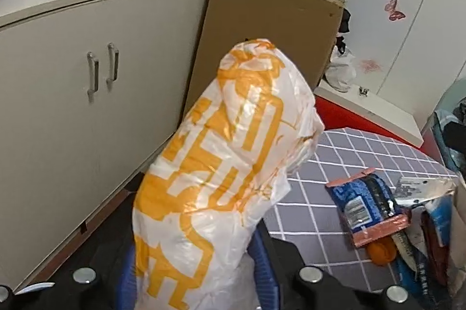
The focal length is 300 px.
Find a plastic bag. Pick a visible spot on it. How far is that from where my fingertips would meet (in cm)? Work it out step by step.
Where the fingertips would meet: pixel (193, 221), depth ≈ 13.1 cm
Plastic bag: pixel (255, 125), depth ≈ 10.6 cm
Ahead = object depth - fingertip depth = 10.6 - 13.1 = -2.5 cm
Right of the fingertips ≈ 2.3 cm
Down from the fingertips ≈ -4.2 cm
Straight-line distance = √(ahead² + right² + down²) = √((-2.5)² + 2.3² + (-4.2)²) = 5.4 cm
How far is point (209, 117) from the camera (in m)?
0.111
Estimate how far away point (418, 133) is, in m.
1.210
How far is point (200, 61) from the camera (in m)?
1.073
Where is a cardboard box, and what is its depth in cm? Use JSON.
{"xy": [253, 3], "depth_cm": 87.3}
